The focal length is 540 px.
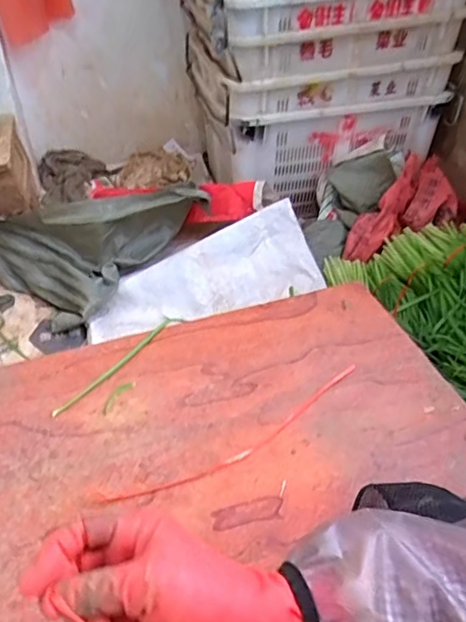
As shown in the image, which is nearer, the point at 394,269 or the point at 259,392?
the point at 259,392

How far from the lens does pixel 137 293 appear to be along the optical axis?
1396 millimetres

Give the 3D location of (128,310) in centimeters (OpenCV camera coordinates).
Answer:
(-26.7, -0.1, 138.1)

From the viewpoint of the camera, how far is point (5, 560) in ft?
1.80

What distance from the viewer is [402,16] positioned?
5.100 feet

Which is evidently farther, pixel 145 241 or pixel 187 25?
pixel 187 25

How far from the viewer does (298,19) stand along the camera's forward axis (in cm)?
142.6

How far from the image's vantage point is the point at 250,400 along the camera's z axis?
2.350ft

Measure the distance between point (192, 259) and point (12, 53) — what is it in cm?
90.2

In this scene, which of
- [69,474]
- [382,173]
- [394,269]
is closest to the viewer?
[69,474]

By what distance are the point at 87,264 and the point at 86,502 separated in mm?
983

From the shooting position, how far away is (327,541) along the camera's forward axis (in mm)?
338

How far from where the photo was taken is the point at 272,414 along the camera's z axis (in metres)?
0.70

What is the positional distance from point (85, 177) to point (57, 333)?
29.62 inches

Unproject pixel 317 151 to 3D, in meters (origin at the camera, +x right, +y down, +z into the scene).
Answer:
(0.261, -0.491, 1.647)

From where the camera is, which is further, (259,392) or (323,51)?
(323,51)

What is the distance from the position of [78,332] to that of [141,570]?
3.548 feet

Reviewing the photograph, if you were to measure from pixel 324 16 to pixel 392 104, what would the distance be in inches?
13.36

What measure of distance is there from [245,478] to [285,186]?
1220 millimetres

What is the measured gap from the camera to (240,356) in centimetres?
77.6

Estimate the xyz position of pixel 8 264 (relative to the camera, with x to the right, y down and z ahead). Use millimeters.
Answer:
(-609, -127, 1465)

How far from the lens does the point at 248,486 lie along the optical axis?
614mm

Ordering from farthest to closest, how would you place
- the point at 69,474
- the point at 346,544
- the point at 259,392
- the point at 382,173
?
the point at 382,173 → the point at 259,392 → the point at 69,474 → the point at 346,544
